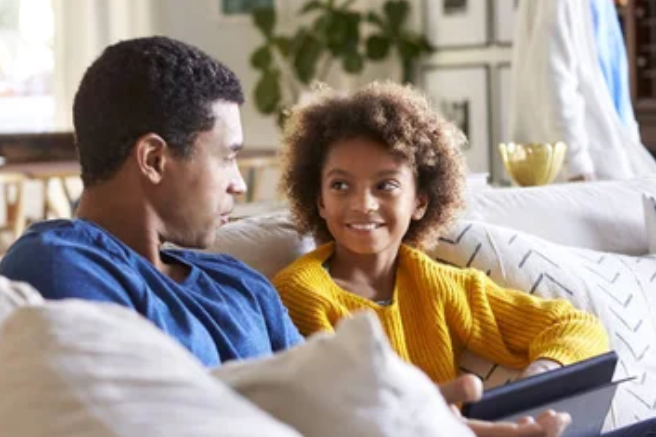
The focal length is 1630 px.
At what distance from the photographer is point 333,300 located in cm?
249

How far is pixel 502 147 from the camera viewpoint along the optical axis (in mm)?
3588

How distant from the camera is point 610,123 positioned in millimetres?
4328

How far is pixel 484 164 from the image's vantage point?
28.4 feet

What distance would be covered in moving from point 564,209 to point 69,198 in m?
4.38

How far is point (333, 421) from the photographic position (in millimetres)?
1144

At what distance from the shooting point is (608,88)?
442cm

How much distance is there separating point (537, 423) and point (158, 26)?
7507 millimetres

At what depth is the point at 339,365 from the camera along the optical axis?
46.0 inches

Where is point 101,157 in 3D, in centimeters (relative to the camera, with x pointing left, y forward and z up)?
(28, 203, 8)

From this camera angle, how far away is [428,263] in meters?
2.58

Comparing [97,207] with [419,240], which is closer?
[97,207]

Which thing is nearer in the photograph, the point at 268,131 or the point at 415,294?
the point at 415,294

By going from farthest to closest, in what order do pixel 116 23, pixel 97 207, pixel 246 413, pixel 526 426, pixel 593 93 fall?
pixel 116 23 > pixel 593 93 > pixel 97 207 > pixel 526 426 > pixel 246 413

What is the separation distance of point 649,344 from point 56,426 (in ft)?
6.37

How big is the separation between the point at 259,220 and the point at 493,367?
0.46 metres

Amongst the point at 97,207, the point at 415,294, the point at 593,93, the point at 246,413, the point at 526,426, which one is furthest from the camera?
the point at 593,93

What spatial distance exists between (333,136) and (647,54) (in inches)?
183

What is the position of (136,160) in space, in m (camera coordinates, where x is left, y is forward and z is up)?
(0.24, 2.02, 0.07)

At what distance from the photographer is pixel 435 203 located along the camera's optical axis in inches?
105

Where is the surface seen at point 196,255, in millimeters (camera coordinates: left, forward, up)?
(176, 2171, -50)

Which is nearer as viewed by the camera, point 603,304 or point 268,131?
point 603,304

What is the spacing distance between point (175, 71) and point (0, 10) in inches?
274
